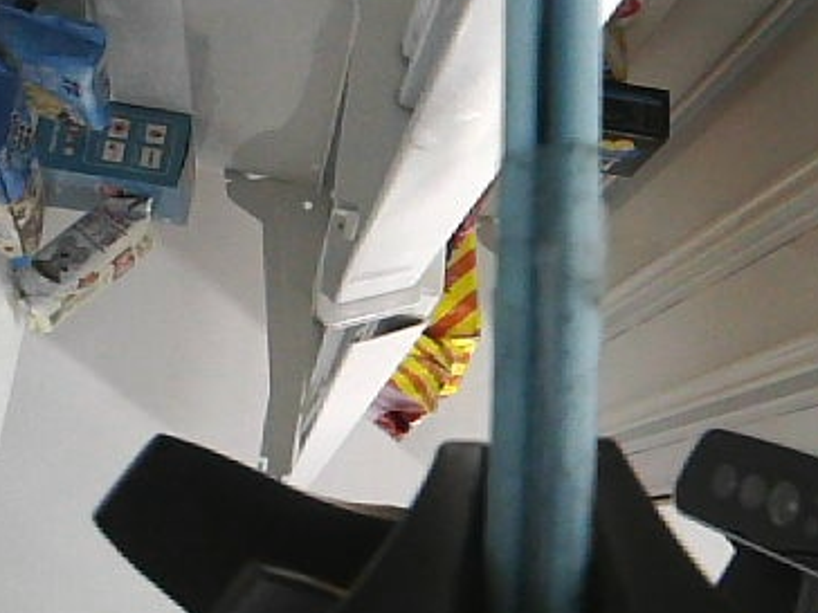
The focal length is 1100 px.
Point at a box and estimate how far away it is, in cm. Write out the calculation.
Pixel: (140, 158)
Endpoints: (109, 195), (122, 104)
Apparent span = sqrt((122 - 109)^2 + (195 - 104)^2) = 92 px
Physical span ≈ 9.6 cm
Distance = focal length * physical span / apparent span = 1100 * 9.6 / 92 = 114.8 cm
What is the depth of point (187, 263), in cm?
140.6
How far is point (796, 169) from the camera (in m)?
0.722
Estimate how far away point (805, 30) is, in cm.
79.1
